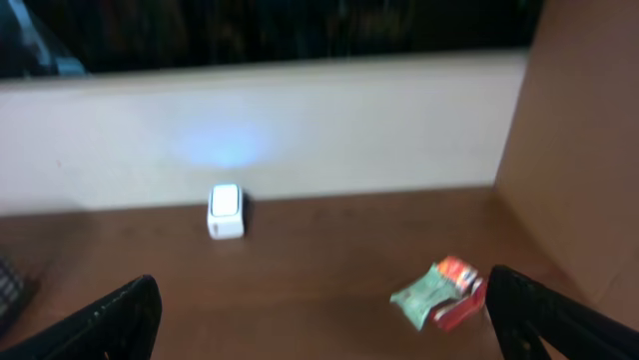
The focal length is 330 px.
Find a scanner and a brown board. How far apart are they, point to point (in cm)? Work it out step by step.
Scanner: at (225, 211), depth ≈ 84.2 cm
Brown board: at (589, 140), depth ≈ 61.8 cm
Gap in the image plane ≈ 78.0 cm
Depth gap = 84.2 - 61.8 = 22.4 cm
Distance = sqrt(gap in the image plane^2 + depth gap^2) = sqrt(78.0^2 + 22.4^2) = 81.2 cm
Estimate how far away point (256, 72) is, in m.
0.764
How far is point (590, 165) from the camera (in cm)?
62.4
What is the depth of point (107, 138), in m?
0.843
